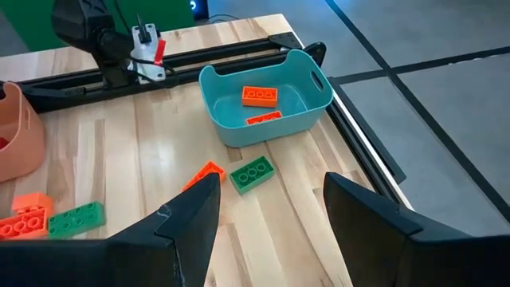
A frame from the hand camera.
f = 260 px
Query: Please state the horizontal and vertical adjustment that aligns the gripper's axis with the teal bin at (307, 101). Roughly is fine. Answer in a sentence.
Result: You'd move 0.09 m to the right and 0.05 m down.
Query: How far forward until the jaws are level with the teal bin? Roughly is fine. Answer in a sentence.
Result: That'd be 0.40 m.
